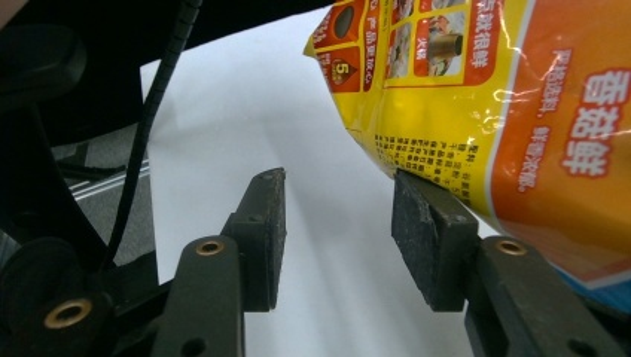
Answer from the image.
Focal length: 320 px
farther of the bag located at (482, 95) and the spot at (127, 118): The spot at (127, 118).
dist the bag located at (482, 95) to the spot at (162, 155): 10 in.
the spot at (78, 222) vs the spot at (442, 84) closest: The spot at (442, 84).
